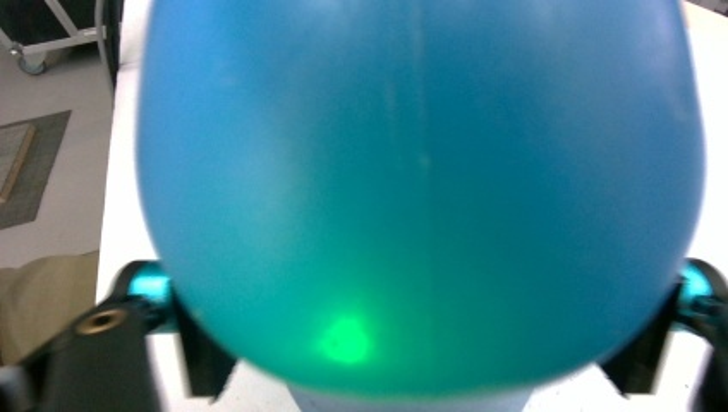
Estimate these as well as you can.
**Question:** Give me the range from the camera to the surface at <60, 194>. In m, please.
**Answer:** 1.144 metres

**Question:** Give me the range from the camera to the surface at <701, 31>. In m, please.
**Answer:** 0.338 metres

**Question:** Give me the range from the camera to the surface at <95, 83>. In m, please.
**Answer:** 1.548 metres

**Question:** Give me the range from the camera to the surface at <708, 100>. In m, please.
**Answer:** 0.274 metres

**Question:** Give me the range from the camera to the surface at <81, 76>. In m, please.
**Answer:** 1.590 metres

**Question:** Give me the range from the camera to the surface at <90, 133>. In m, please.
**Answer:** 1.332 metres

